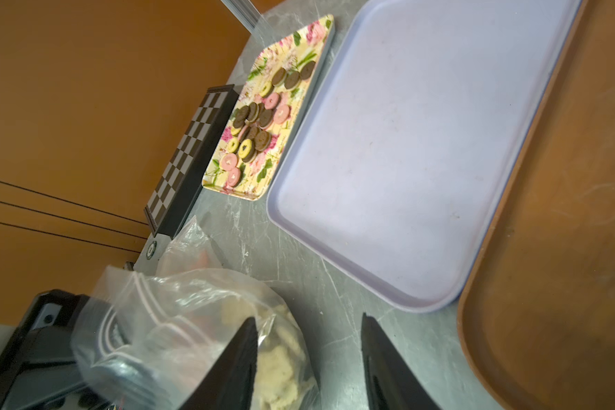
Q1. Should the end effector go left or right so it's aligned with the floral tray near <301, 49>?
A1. Left

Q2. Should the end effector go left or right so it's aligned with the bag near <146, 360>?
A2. Left

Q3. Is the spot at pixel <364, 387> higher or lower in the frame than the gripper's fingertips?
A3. Lower

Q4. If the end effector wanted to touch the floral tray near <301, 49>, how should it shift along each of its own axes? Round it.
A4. Left by 2 cm, up by 12 cm, forward by 41 cm

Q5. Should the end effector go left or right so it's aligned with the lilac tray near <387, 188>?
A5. Right

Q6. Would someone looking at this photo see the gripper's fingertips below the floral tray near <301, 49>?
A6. Yes

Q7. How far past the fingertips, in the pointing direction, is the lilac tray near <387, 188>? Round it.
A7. Roughly 13 cm

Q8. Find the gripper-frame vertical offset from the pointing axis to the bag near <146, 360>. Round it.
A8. Down by 6 cm

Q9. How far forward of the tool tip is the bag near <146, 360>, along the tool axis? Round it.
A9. Roughly 2 cm

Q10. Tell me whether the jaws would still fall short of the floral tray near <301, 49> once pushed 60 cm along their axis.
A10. No

